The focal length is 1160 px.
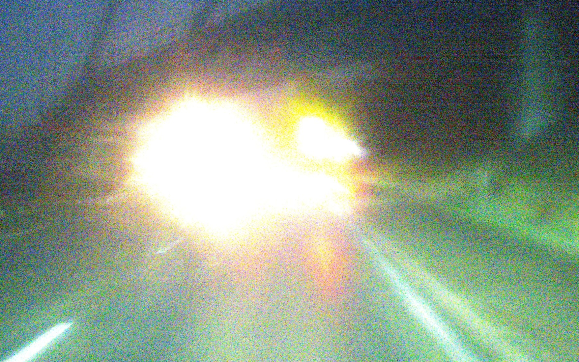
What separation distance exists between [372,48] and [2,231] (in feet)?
96.0

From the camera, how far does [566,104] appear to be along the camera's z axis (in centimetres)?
2869

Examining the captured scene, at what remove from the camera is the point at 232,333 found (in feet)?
33.6

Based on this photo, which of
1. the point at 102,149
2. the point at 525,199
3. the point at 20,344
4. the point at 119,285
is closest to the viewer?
the point at 20,344

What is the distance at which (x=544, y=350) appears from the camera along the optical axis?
28.6 ft

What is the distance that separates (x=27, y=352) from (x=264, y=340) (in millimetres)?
2105

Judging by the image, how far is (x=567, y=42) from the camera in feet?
94.0

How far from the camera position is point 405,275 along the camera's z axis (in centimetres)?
1505

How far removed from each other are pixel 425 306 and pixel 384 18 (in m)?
31.0

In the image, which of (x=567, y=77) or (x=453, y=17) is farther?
(x=453, y=17)

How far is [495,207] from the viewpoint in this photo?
92.6 feet

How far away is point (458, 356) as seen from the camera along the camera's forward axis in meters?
9.15

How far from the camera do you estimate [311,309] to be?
1183 centimetres

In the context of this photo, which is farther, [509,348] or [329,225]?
[329,225]

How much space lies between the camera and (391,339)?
397 inches

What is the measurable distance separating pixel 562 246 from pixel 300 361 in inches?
378

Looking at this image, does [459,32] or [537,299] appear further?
[459,32]

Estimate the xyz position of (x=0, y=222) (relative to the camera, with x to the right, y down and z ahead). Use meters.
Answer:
(-6.68, 0.95, 26.78)

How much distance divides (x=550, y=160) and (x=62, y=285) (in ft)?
41.4

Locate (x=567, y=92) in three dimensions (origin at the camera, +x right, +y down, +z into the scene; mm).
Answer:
(6895, -2183, 28632)

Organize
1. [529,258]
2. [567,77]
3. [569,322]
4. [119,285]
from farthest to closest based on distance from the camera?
[567,77] > [529,258] > [119,285] > [569,322]

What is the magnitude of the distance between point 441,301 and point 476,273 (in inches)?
84.9

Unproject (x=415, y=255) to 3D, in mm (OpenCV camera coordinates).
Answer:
(1887, 1109, 17230)
